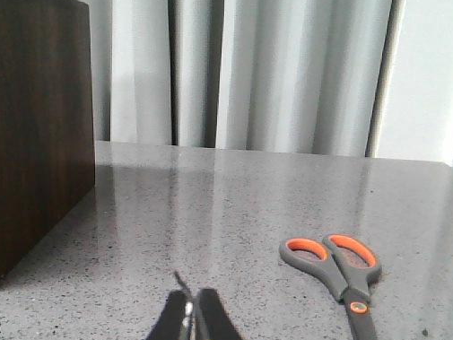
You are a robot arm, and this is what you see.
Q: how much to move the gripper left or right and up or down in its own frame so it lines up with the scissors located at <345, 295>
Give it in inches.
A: right: 4.3 inches, down: 4.1 inches
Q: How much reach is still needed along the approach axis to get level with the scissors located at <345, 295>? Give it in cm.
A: 17.1 centimeters
